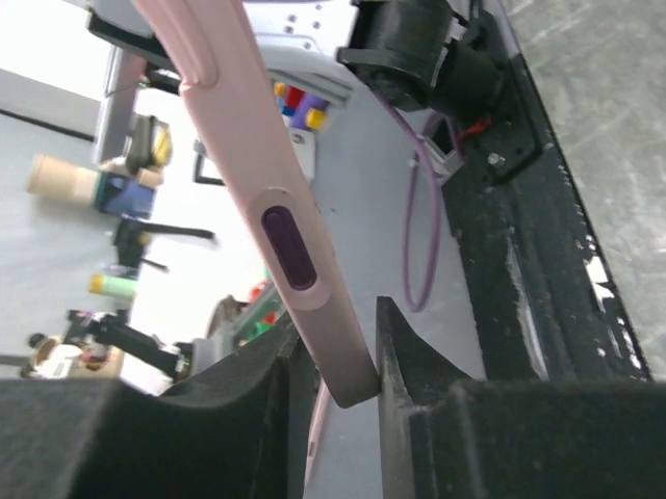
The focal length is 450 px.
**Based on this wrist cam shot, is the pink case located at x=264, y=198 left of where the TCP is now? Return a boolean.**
True

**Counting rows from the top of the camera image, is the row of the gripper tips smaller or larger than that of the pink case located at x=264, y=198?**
Larger

